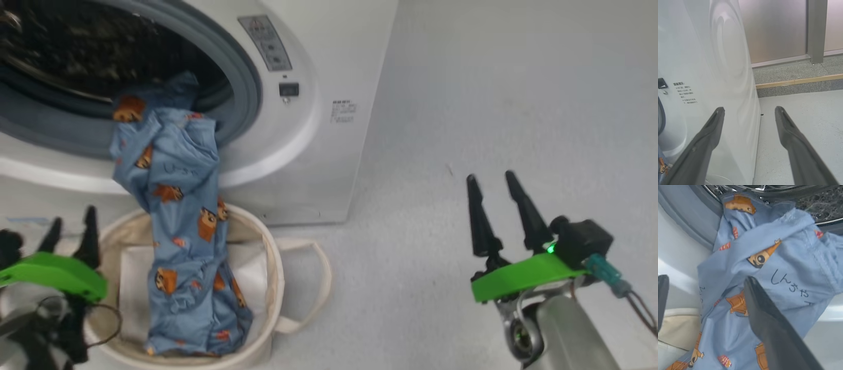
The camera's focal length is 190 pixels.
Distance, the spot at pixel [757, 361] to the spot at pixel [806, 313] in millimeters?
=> 85
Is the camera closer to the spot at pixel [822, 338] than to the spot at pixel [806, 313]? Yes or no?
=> no
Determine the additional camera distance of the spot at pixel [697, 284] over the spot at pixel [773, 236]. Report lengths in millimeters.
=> 77
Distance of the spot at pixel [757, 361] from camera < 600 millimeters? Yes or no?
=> yes
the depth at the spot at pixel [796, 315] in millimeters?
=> 245
